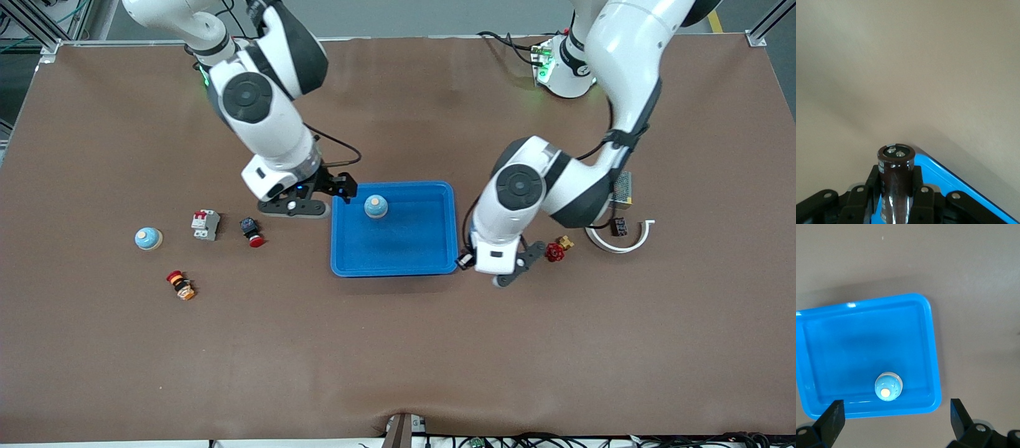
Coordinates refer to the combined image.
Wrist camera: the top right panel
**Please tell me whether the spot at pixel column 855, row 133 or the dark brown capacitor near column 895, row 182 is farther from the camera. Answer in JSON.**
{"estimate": "spot at pixel column 855, row 133"}

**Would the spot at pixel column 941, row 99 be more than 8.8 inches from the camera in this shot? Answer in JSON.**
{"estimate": true}

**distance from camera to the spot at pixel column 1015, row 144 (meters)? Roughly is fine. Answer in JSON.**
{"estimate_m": 0.32}

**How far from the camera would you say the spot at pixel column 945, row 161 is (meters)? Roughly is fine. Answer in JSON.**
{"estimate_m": 0.32}

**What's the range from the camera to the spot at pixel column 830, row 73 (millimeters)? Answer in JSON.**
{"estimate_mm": 297}

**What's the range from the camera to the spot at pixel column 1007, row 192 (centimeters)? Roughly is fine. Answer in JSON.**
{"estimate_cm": 33}

